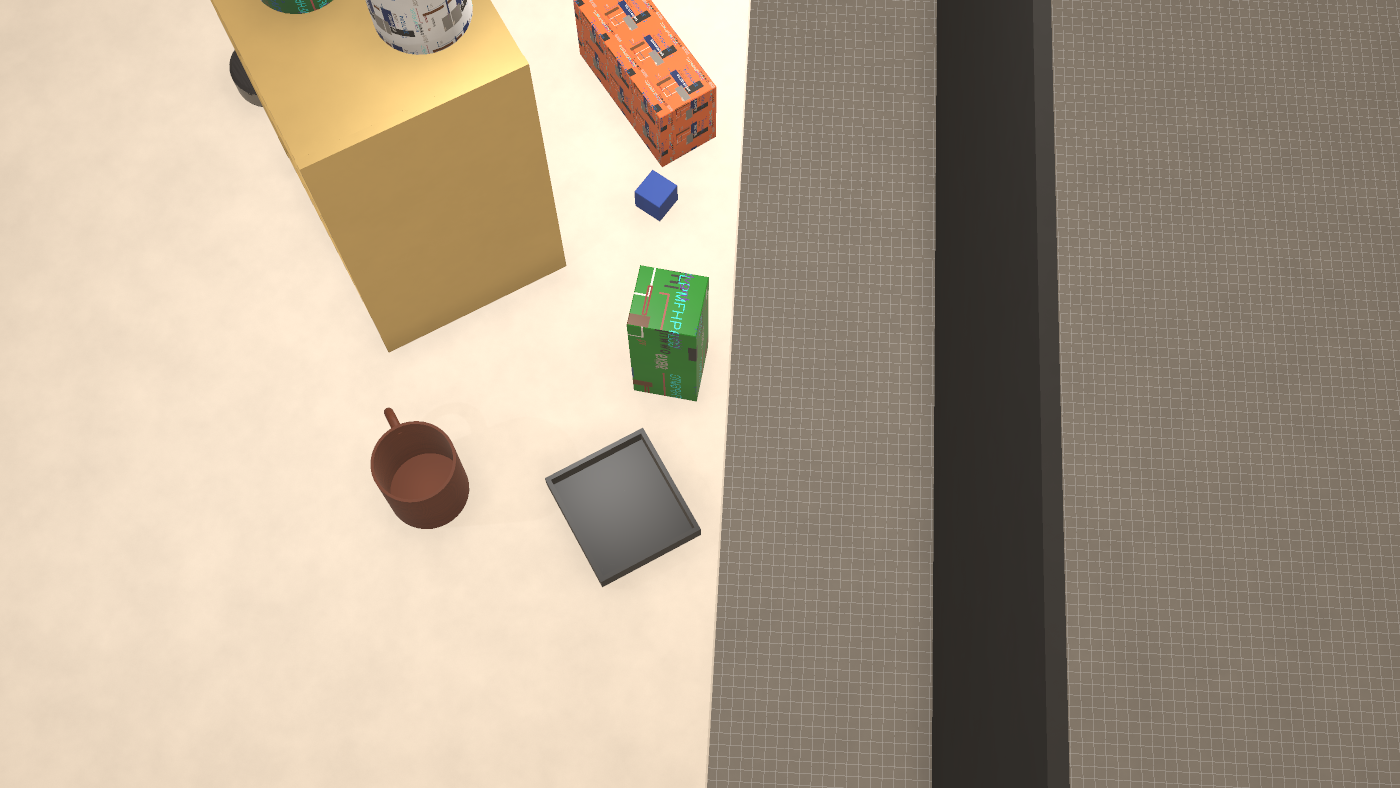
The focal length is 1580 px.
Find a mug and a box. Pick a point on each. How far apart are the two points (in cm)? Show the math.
Mug: at (419, 473), depth ~ 167.0 cm
Box: at (668, 332), depth ~ 153.8 cm
Difference in the image plane ~ 30.2 cm
Depth difference = 167.0 - 153.8 = 13.2 cm
Total distance = sqrt(difference in the image plane**2 + depth difference**2) = sqrt(30.2**2 + 13.2**2) = 33.0 cm
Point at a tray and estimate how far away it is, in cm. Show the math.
Position in the image: (623, 507)
Edges: (573, 533), (672, 479)
Size in pixels = sqrt((672 - 573)**2 + (533 - 479)**2) = 113 px
Physical size ~ 11.8 cm
Distance from the camera = focal length * physical size / size in pixels = 1580 * 11.8 / 113 = 165.0 cm
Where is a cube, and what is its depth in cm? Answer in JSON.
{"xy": [656, 195], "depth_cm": 175.3}
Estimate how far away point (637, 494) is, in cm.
166.3
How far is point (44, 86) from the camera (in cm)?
184.3
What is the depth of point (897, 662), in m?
2.26
